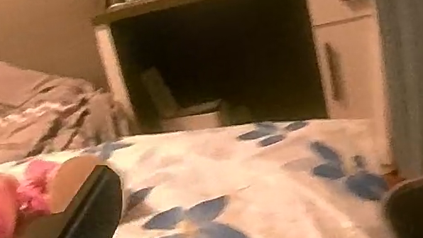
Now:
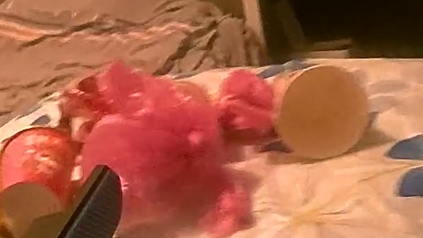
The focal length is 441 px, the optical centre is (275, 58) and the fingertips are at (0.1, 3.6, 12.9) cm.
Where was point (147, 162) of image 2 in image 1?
out of view
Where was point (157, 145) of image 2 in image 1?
out of view
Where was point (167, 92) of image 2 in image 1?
out of view
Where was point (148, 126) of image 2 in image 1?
out of view
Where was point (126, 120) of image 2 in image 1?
out of view
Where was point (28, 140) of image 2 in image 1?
out of view
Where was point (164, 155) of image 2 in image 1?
out of view
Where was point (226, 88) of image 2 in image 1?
[26, 176]
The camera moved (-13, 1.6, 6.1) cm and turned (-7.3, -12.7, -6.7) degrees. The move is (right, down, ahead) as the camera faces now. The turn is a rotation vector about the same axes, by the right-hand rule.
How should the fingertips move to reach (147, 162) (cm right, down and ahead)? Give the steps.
Same point in image 1: out of view, so can't triangulate
Depth ≈ 26.3 cm
Right of the camera ≈ -8.0 cm
Down from the camera ≈ 6.5 cm
Offset = (right, down, depth) - fingertips = (-8.0, 6.5, 26.3) - (0.1, 3.6, 12.9) = (-8.1, 2.9, 13.4) cm
Would the fingertips close on that exact spot? no
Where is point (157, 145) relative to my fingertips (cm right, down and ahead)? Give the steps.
Same point in image 1: out of view, so can't triangulate
Depth ≈ 26.9 cm
Right of the camera ≈ -7.5 cm
Down from the camera ≈ 5.5 cm
Offset = (right, down, depth) - fingertips = (-7.5, 5.5, 26.9) - (0.1, 3.6, 12.9) = (-7.6, 1.9, 14.0) cm
Would the fingertips close on that exact spot? no
